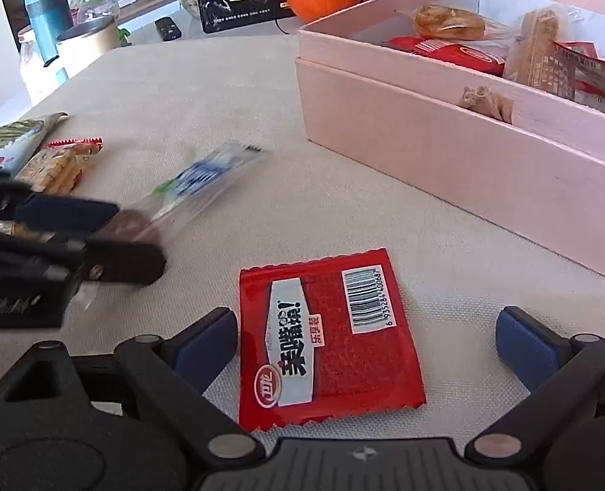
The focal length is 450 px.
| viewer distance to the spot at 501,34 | 9.0 inches |
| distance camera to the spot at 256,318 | 6.4 inches |
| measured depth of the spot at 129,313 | 7.0 inches |
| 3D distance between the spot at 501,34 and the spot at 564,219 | 5.6 inches |
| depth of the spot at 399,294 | 6.3 inches |
